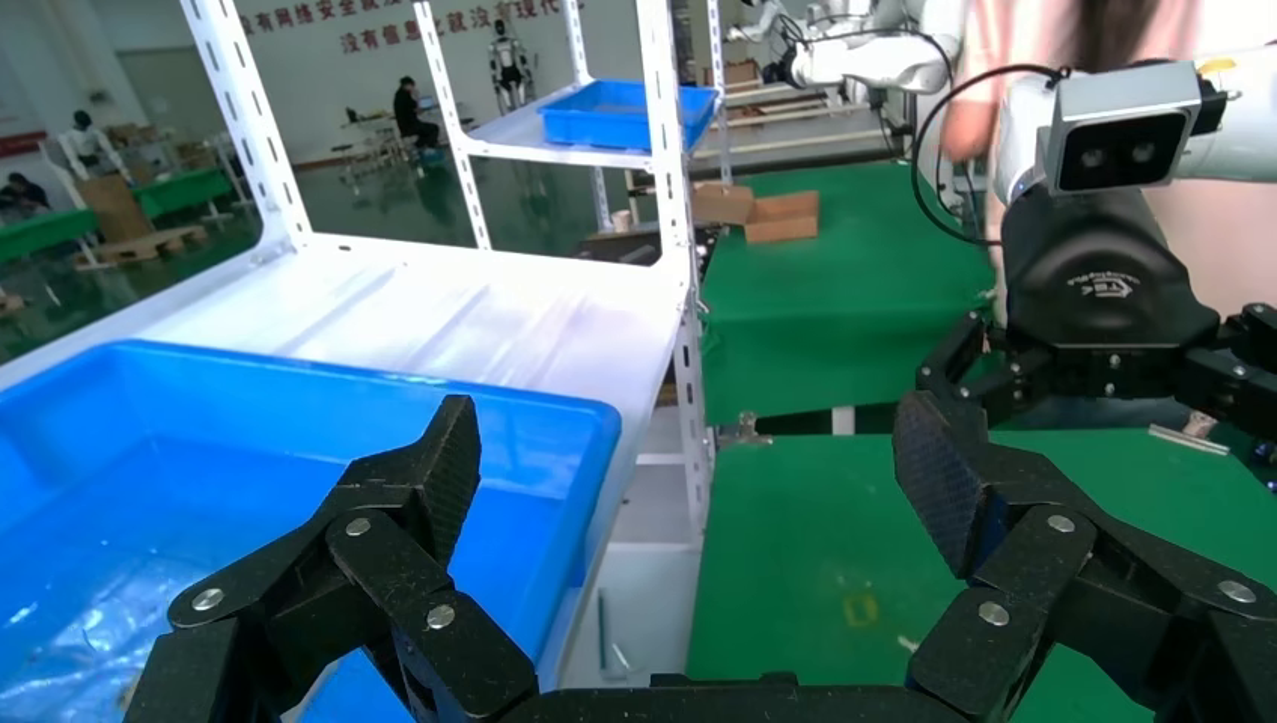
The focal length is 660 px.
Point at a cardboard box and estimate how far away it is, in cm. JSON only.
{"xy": [786, 214], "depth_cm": 165.8}
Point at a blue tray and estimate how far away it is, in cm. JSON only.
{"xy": [179, 448], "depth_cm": 44.7}
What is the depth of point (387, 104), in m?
5.421
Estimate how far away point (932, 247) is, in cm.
145.1
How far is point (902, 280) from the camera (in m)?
1.324
